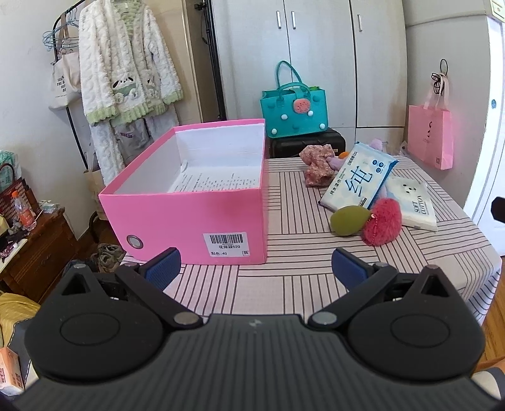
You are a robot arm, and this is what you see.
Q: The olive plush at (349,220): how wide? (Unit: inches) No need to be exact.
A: 2 in
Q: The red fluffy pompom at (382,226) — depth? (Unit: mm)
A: Roughly 271 mm from the viewpoint.
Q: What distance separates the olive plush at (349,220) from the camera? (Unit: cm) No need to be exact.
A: The depth is 30 cm.
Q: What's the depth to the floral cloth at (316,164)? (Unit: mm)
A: The floral cloth at (316,164) sits about 415 mm away.
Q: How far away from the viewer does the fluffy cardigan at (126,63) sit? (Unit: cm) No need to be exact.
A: 78 cm, roughly.
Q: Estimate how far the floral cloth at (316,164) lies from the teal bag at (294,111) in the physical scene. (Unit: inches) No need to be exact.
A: Approximately 26 in.
